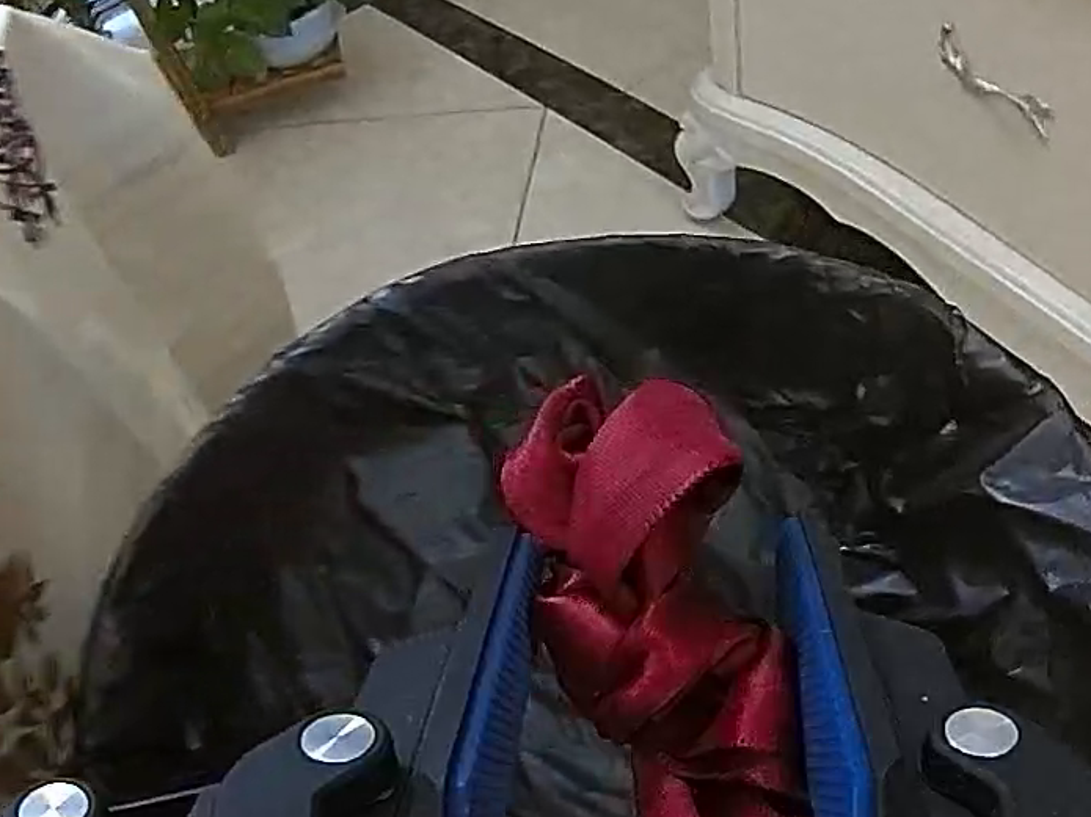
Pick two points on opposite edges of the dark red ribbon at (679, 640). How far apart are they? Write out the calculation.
Real size: about 2.4 cm
Edge pixels: (556, 671), (757, 621)
Size in the image = sqrt((757 - 556)^2 + (671 - 621)^2) = 207 px
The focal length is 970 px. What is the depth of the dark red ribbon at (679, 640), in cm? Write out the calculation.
Depth = focal length * real size / size in the image = 970 * 2.4 / 207 = 11.2 cm
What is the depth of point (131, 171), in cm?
42.4
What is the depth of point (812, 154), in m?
0.935
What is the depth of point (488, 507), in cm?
28.7
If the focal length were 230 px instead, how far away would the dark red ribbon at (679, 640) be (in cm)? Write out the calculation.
Depth = focal length * real size / size in the image = 230 * 2.4 / 207 = 2.7 cm
